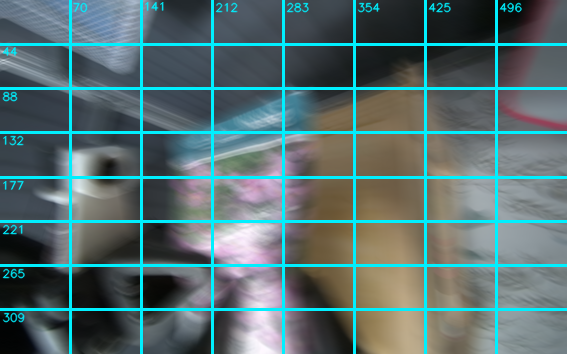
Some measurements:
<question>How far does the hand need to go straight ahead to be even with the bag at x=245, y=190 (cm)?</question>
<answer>3.8 cm</answer>
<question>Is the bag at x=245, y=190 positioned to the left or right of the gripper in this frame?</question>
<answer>Left</answer>
